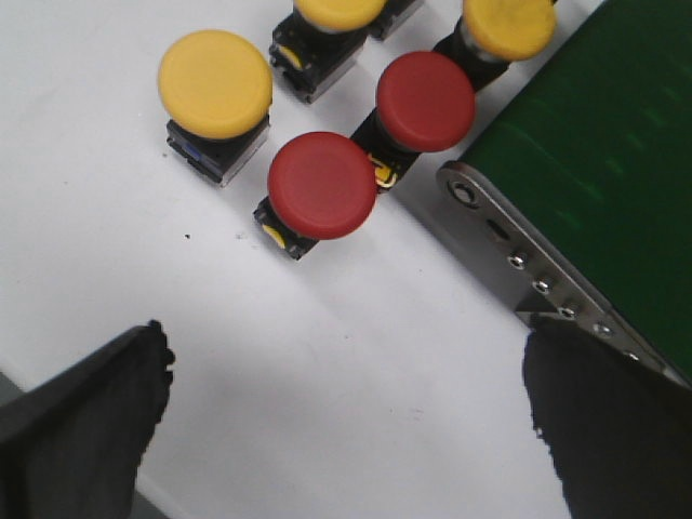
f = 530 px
Q: If the yellow button located at (214, 78) were spun around to face directly toward the red button located at (322, 189), which side of the picture would it be facing, left or right?
A: Right.
Q: If this shot were displayed mirrored, like a selfie preview, is the yellow button located at (214, 78) on the right or left of the red button located at (322, 189)?
A: Right.
